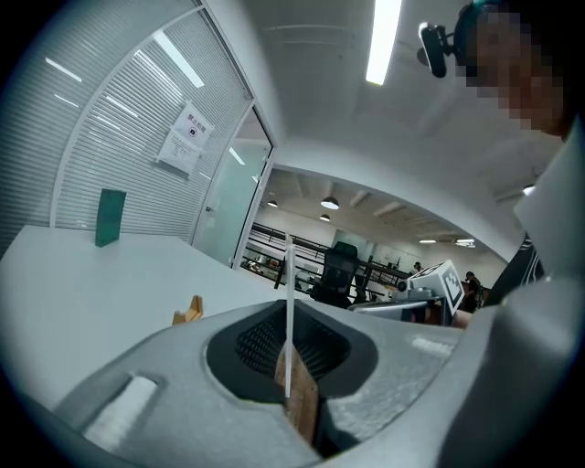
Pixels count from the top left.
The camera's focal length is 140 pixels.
Prompt: Find the depth of point 266,106. [cm]
Response: about 142 cm

Prompt: dist point 303,111 to point 347,130? [cm]
Response: about 94 cm

Prompt: Estimate how far from the lens point 270,164 is. [cm]
Response: about 217 cm

Prompt: Point 303,111 is how far from the camera? [cm]
Response: about 222 cm

Prompt: Point 359,221 further away than point 347,130? Yes or no?
Response: yes

Prompt: Is point 336,120 in front of point 349,257, as seen from the camera? Yes or no?
Response: no

